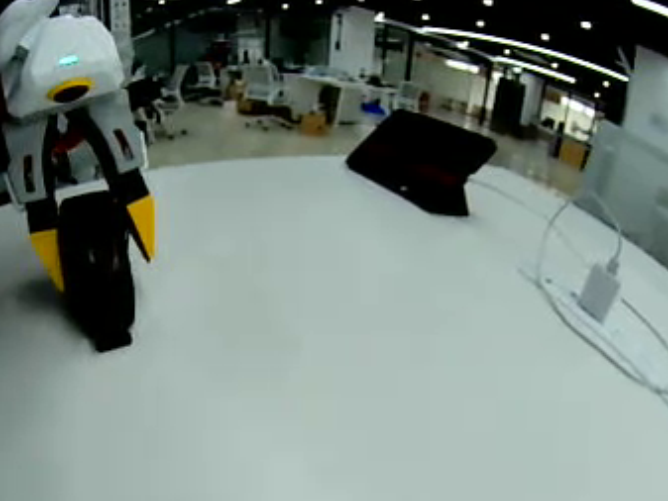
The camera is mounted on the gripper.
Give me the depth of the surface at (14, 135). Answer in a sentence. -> Looking through the camera, the surface at (14, 135) is about 22.3cm away.
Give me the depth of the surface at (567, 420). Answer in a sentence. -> Looking through the camera, the surface at (567, 420) is about 25.2cm away.
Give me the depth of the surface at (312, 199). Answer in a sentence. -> Looking through the camera, the surface at (312, 199) is about 53.6cm away.
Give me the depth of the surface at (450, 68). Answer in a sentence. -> Looking through the camera, the surface at (450, 68) is about 543.8cm away.
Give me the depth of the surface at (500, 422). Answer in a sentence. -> Looking through the camera, the surface at (500, 422) is about 23.9cm away.
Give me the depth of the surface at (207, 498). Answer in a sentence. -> Looking through the camera, the surface at (207, 498) is about 16.0cm away.
